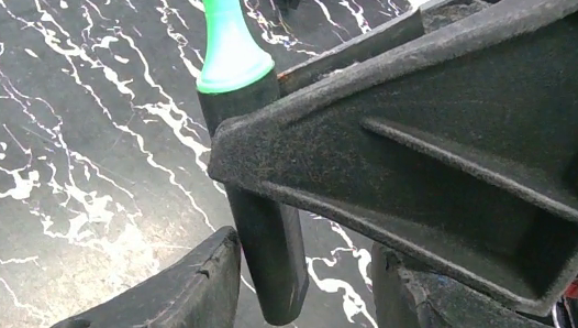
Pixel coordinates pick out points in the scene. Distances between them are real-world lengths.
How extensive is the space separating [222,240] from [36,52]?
1.119 feet

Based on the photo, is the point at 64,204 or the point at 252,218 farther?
the point at 64,204

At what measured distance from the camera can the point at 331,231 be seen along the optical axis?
44.2 cm

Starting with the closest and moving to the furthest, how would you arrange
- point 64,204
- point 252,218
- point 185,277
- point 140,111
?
point 185,277, point 252,218, point 64,204, point 140,111

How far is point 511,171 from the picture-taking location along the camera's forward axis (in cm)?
9.7

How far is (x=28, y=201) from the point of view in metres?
0.345

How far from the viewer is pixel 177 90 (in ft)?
1.432

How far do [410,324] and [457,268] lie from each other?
0.020 metres

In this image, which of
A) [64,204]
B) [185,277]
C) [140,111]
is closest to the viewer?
[185,277]

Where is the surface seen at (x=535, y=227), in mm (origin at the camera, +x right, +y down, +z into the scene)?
(54, 14, 101)

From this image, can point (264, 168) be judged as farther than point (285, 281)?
No

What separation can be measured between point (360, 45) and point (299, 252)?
59mm

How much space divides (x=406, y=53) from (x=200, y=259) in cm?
6.7

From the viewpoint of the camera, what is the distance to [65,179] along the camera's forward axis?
36.2 cm

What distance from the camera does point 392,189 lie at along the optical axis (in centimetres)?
10.6

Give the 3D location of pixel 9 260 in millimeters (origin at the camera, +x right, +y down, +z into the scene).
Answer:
(-189, 65, 325)

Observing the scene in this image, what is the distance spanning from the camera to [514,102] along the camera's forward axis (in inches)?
3.65

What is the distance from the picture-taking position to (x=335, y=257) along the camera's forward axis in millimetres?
433

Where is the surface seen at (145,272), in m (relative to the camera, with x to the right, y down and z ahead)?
(-0.107, 0.081, 0.358)

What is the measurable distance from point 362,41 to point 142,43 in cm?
36.3

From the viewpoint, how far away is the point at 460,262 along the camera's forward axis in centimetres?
10.3

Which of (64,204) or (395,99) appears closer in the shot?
(395,99)

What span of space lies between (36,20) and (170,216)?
200 mm
